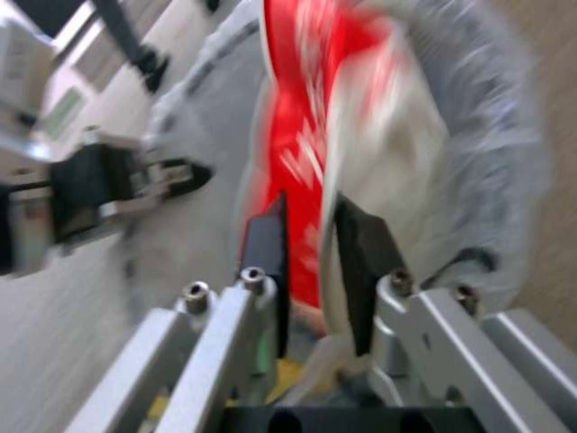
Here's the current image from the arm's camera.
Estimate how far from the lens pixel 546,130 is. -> About 0.39 metres
